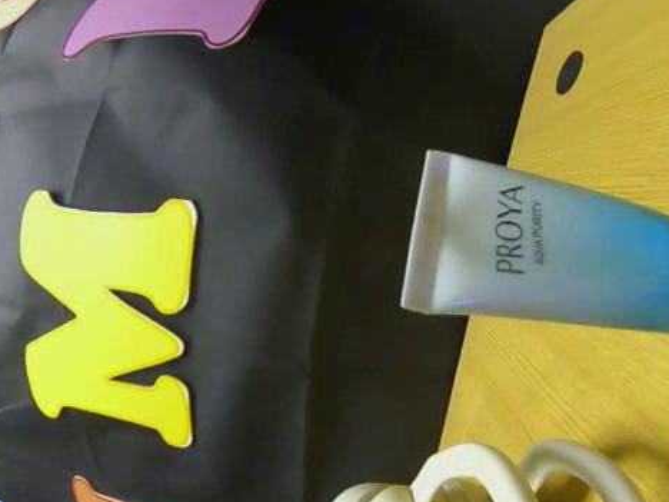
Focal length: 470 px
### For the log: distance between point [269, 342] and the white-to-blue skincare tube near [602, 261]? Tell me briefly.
The distance of point [269, 342] from the white-to-blue skincare tube near [602, 261] is about 46.3 centimeters.

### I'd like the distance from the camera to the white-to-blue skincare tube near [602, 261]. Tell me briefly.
The distance between the lens and the white-to-blue skincare tube near [602, 261] is 9.1 centimeters.

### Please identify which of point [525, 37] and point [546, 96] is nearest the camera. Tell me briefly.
From the camera's viewpoint, the closer of point [525, 37] and point [546, 96] is point [546, 96].

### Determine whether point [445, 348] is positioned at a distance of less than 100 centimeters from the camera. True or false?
true

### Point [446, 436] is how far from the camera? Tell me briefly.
The distance from the camera to point [446, 436] is 49.3 centimeters.

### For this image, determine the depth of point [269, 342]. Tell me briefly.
The estimated depth of point [269, 342] from the camera is 51.9 centimeters.

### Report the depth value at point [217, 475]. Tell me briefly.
The z-distance from the camera to point [217, 475] is 53.7 centimeters.

